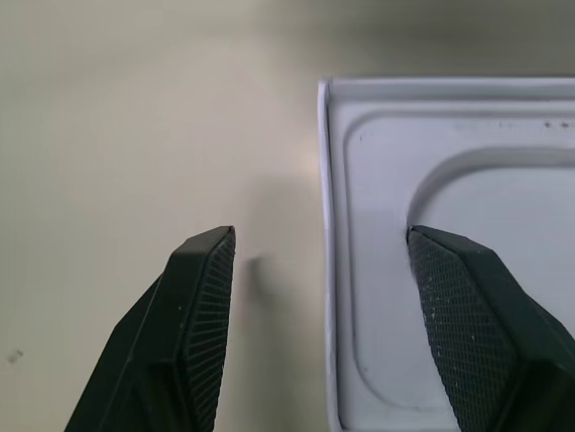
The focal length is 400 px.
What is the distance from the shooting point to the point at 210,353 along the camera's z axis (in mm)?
73

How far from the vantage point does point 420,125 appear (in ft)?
0.38

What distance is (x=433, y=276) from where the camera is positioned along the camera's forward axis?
0.281 feet

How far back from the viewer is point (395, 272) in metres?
0.10

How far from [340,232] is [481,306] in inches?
1.73

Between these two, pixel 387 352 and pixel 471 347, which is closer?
pixel 471 347

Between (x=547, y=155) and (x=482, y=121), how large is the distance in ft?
0.07

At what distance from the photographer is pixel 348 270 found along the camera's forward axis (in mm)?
102

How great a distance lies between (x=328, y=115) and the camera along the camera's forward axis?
117 mm

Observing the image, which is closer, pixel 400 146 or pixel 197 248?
pixel 197 248

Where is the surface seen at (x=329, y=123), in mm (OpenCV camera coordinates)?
(12, -27, 116)

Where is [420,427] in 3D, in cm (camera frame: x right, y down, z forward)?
(3.0, 4.8, 9.0)

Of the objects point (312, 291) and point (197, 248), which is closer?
point (197, 248)

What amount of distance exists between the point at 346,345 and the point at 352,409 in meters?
0.01

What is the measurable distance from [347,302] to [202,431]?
46 mm

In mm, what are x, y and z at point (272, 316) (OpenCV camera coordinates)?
(-4, 29, 115)

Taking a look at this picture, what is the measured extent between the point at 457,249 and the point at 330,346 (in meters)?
0.04

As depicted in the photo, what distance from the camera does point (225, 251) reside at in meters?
0.09

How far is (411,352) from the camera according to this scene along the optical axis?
96mm

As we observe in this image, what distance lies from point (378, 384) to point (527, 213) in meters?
0.06

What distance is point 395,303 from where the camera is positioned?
0.10 metres
